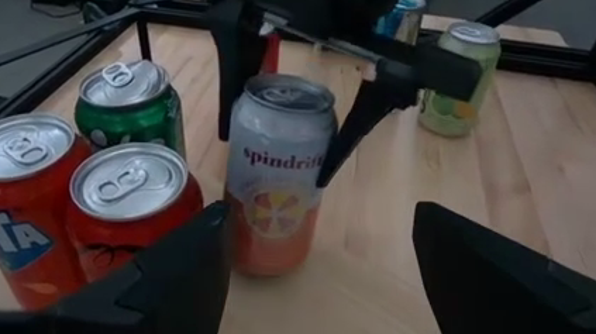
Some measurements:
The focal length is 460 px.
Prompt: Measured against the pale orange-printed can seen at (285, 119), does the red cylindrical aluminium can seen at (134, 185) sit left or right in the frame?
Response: left

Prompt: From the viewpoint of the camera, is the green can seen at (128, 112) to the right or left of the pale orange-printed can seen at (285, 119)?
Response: left

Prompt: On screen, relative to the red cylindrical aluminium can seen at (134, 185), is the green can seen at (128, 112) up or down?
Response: up

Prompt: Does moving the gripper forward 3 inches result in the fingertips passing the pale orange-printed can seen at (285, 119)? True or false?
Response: false

